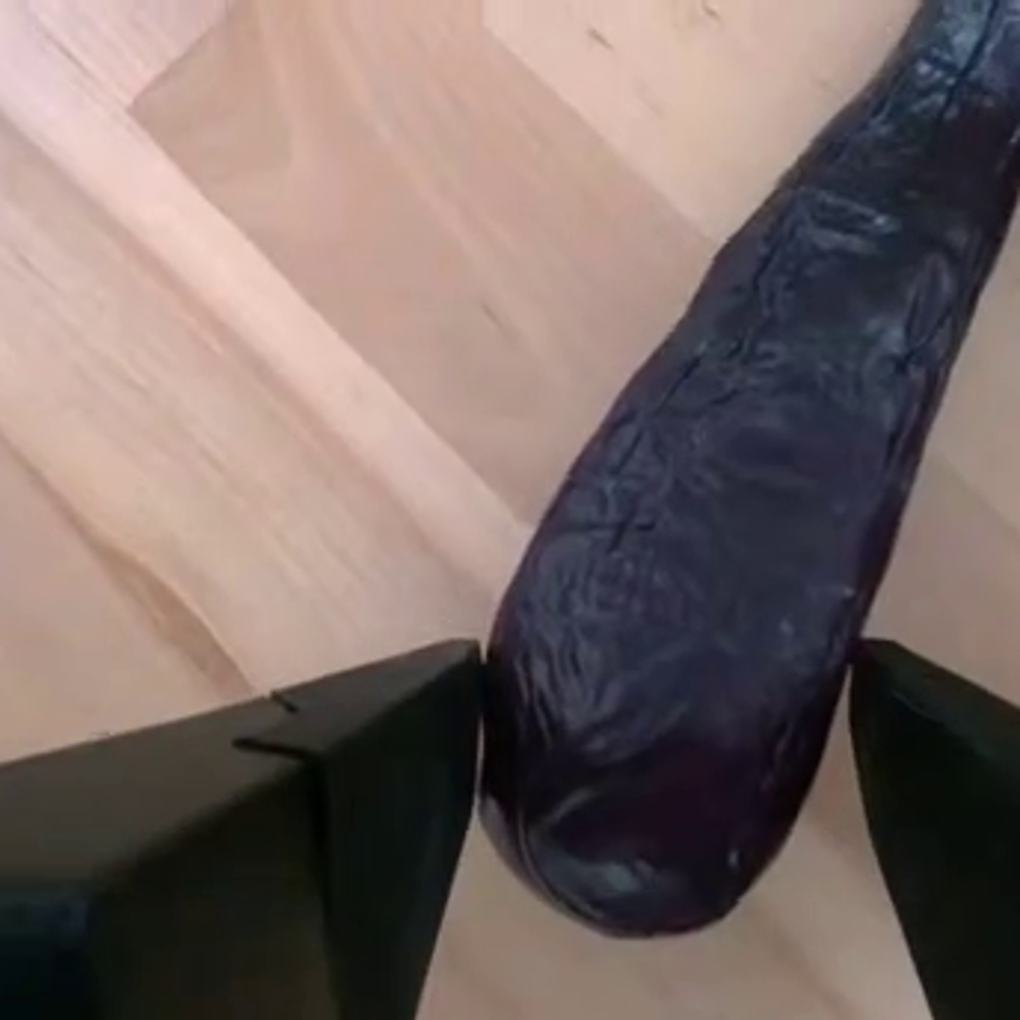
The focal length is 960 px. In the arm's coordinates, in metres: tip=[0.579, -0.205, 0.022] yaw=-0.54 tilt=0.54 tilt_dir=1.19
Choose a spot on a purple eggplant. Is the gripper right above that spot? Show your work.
Purple eggplant: pixel (769, 505)
Going straight down, the gripper lands at: (648, 691)
Error right in the image: about 0.013 m
Error up in the image: about 0.019 m
Image right, in the arm's axes = (cos(yaw), sin(yaw)) = (cos(-0.54), sin(-0.54)) = (0.858, -0.514)
Image up, in the arm's axes = (-sin(yaw), cos(yaw)) = (0.514, 0.858)
Move = error right * image right + error up * image up = 0.013 * (0.858, -0.514) + 0.019 * (0.514, 0.858) = (0.021, 0.010) m
New position = tip + move = (0.579, -0.205) + (0.021, 0.010) = (0.600, -0.195) m
Length of the move = sqrt(0.021^2 + 0.010^2) = 0.023 m
Lined up (within 0.02 m)? 0.023 >= 0.02, so no
